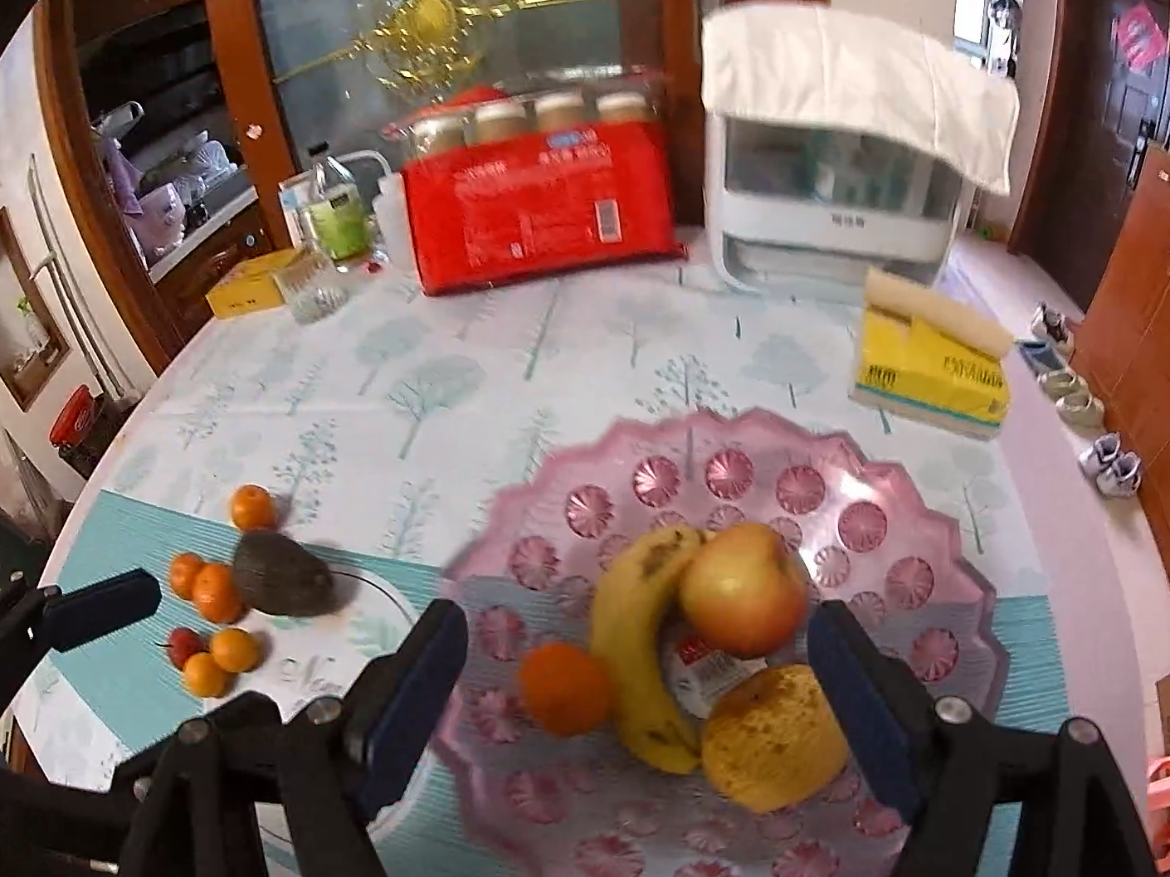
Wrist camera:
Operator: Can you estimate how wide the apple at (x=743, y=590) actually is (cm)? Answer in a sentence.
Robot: The apple at (x=743, y=590) measures 6.2 centimeters across.
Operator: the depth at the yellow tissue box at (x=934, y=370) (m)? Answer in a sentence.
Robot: The camera sees the yellow tissue box at (x=934, y=370) at a depth of 0.343 meters.
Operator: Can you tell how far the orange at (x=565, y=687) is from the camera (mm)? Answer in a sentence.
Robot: Looking through the camera, the orange at (x=565, y=687) is about 203 millimeters away.
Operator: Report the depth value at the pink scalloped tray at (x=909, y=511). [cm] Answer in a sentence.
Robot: The pink scalloped tray at (x=909, y=511) has a depth from the camera of 25.2 centimeters.
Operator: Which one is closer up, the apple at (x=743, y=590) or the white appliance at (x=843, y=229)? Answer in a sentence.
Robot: Of the apple at (x=743, y=590) and the white appliance at (x=843, y=229), nearest the camera position is the apple.
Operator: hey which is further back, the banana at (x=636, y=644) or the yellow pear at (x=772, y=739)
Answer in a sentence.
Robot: Of the banana at (x=636, y=644) and the yellow pear at (x=772, y=739), the more remote from the camera is the banana.
